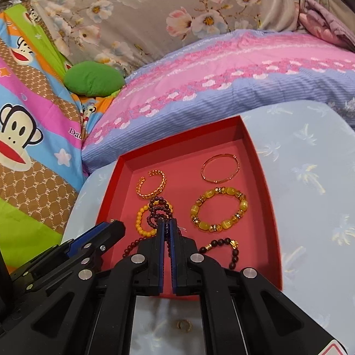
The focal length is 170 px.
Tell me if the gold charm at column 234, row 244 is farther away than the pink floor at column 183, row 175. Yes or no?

no

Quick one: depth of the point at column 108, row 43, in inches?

around 29.2in

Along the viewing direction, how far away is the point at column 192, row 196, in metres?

around 0.248m

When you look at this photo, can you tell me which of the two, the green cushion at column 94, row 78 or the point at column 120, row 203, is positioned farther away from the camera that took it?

the green cushion at column 94, row 78

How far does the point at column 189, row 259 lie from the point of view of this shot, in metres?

around 0.077m

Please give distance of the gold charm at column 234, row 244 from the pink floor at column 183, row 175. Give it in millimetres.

around 146mm

